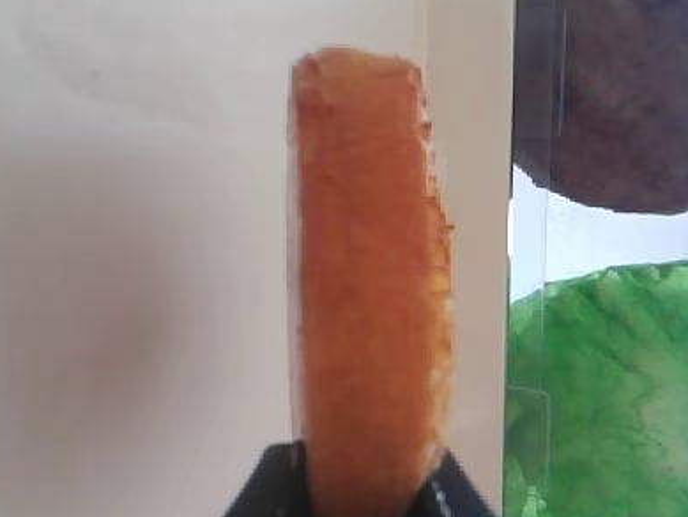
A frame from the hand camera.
How far from the camera would you say the spot at pixel (626, 429) is? Answer: 11.9 inches
What's the distance to the spot at pixel (244, 425) from the camera position? Answer: 8.1 inches
distance from camera to the spot at pixel (361, 9)? Answer: 8.9 inches
Quick check: how far is the spot at pixel (605, 383) from the spot at pixel (149, 154)? Answer: 7.7 inches
Who's closer to the camera, the spot at pixel (605, 383) or the spot at pixel (335, 381)? Answer: the spot at pixel (335, 381)
When you look at this photo, can you tell me which of the two, the spot at pixel (23, 23) or the spot at pixel (149, 154), is positioned farther away from the camera that took it? Answer: the spot at pixel (149, 154)
